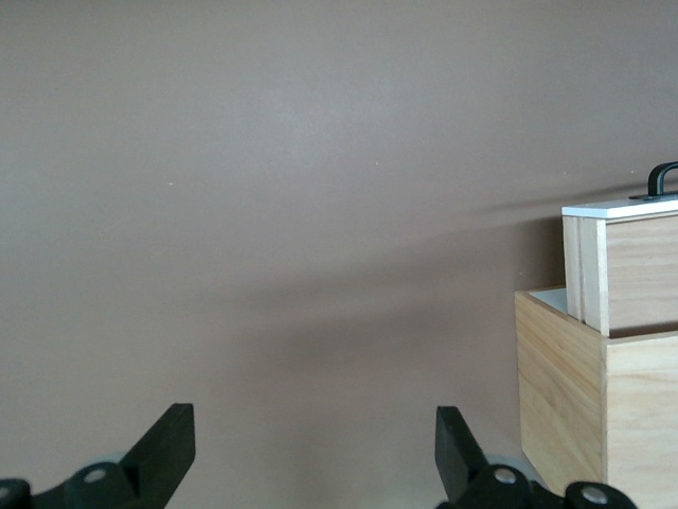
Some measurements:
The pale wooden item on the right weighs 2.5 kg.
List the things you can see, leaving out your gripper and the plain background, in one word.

Drawer

Given the drawer at (x=624, y=266) and the spot at (x=477, y=86), return the one farther from the camera.

The spot at (x=477, y=86)

Tell me the distance between the camera and the spot at (x=416, y=452).

Roughly 628mm

Between the spot at (x=399, y=279) and the spot at (x=649, y=263), which is further from where the shot was taken?

The spot at (x=399, y=279)

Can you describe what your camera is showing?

A pale wooden box with an open drawer that has a white front and a black handle stands at the right on a plain greyish surface, with my two black gripper fingers at the bottom.

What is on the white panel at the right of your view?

a black handle

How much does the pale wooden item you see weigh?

2.5 kg

